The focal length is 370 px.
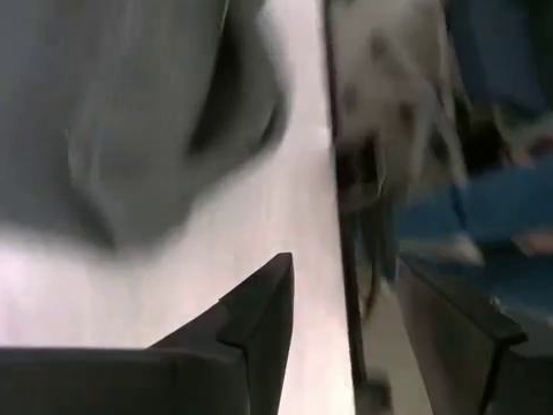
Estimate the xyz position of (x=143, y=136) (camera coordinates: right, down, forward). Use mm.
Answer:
(-70, -37, 205)

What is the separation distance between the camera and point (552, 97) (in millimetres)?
1263

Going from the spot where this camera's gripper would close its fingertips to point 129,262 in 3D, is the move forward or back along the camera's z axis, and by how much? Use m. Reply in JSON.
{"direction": "forward", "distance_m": 0.079}

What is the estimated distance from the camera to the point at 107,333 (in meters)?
0.176

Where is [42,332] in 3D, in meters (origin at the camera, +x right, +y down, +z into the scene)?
(-0.098, 0.053, 0.165)

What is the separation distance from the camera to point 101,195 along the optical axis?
18.8 cm

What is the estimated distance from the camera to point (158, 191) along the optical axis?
0.202 metres

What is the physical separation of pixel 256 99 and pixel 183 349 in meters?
0.208

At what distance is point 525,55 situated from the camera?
125.2 cm

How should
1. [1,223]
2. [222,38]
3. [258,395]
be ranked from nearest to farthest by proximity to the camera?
[258,395]
[1,223]
[222,38]

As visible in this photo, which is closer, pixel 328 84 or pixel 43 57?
pixel 43 57

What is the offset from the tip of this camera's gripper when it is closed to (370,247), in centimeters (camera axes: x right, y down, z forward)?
(4.4, 0.7, 14.2)

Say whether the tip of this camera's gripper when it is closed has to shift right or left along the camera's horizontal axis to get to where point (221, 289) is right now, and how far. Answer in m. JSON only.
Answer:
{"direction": "left", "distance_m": 0.050}

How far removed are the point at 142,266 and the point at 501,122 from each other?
4.622ft

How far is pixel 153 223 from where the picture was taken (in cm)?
19.7

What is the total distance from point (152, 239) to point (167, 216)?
0.014 metres

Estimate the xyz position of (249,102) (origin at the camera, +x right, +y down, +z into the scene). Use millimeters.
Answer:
(-17, -67, 242)

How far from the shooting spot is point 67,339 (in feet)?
0.553

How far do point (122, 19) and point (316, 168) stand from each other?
5.62 inches

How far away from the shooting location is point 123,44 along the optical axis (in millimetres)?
210

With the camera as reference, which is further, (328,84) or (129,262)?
(328,84)

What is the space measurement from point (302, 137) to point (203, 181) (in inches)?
3.16

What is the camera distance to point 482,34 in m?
1.169

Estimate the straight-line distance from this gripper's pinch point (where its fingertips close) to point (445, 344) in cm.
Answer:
3.8

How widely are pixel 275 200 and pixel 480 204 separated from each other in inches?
29.32

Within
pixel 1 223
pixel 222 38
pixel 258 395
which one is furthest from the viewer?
pixel 222 38
